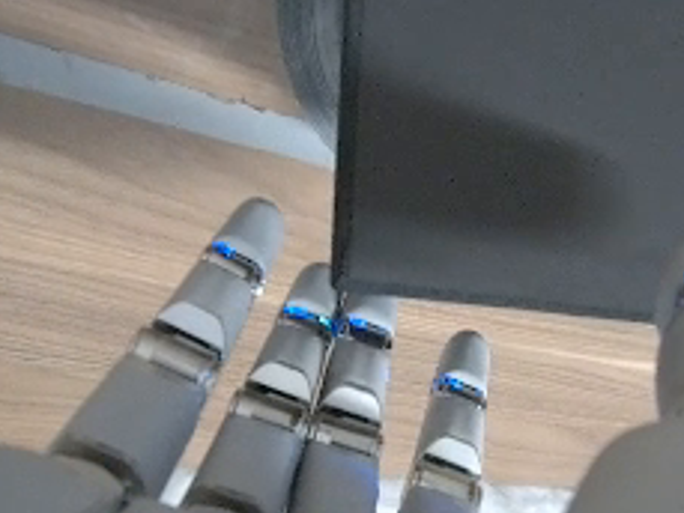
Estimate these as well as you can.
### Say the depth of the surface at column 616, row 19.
~15.7 cm

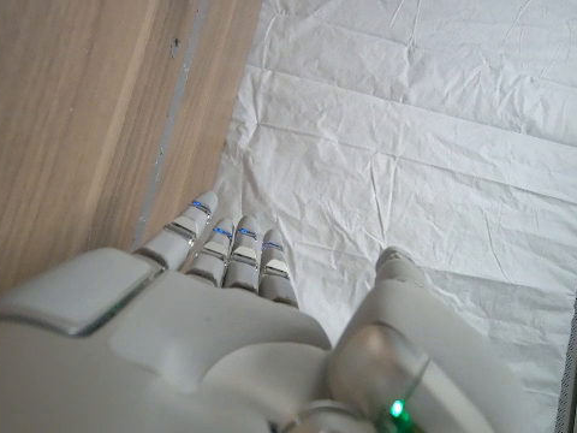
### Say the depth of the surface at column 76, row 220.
~16.2 cm

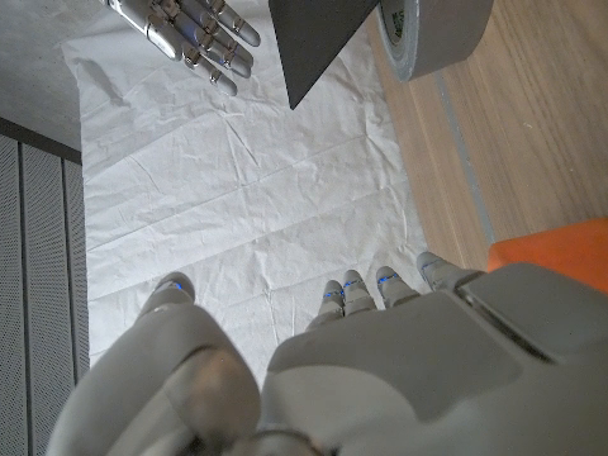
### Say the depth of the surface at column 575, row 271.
~13.5 cm

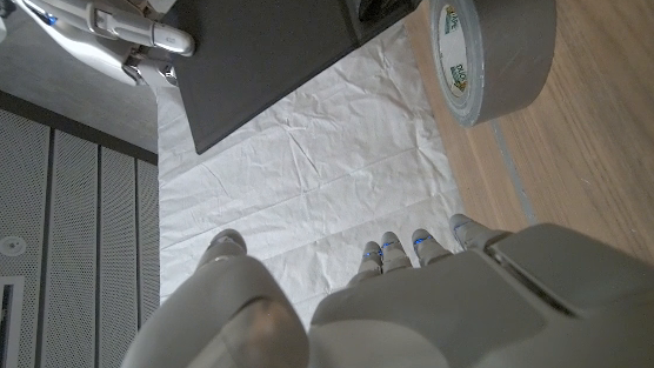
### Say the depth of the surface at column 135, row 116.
~141.1 cm

